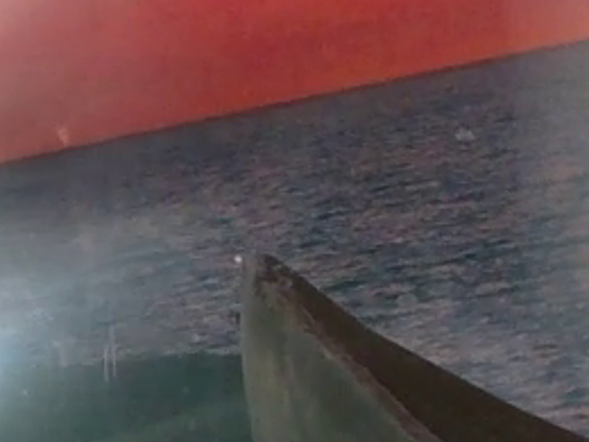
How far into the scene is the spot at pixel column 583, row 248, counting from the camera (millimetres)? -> 172 mm
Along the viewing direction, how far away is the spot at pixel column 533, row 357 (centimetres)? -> 18.1 cm
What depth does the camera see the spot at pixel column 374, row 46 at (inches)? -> 6.3 in
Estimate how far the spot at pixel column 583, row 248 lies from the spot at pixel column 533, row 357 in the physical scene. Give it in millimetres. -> 21 mm
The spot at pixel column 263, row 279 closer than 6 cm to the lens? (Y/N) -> N
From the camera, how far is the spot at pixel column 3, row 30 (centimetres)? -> 16.1 cm
